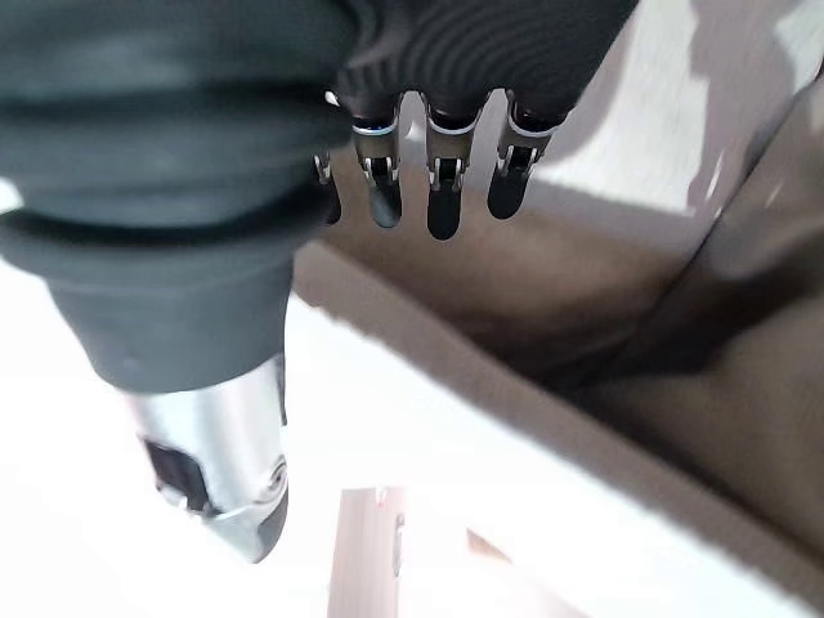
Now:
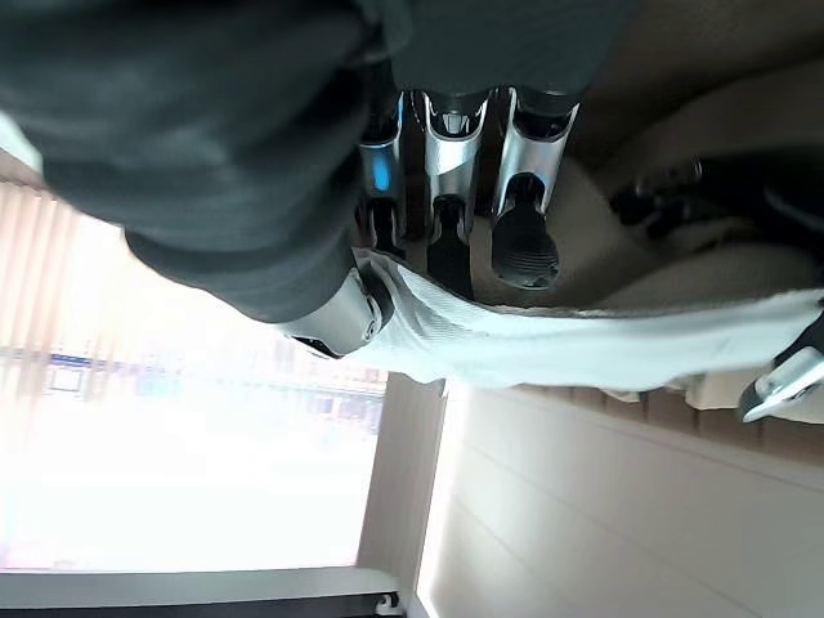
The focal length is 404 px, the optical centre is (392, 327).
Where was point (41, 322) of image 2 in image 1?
out of view
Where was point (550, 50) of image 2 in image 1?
on the gripper
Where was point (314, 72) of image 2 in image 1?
on the gripper
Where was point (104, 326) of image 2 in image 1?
out of view
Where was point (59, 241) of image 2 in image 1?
out of view
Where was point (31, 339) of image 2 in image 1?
out of view
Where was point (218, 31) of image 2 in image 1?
on the gripper
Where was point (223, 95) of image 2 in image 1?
on the gripper
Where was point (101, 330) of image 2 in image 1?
out of view
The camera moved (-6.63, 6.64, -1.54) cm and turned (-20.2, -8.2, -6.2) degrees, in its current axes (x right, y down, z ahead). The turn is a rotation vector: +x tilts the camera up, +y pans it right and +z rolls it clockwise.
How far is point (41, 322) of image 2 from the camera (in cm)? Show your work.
Same point in image 1: out of view, so can't triangulate
Depth: about 141.8 cm
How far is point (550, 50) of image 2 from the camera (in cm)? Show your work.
Same point in image 1: it moves with the camera, so can't triangulate
Depth: about 7.8 cm
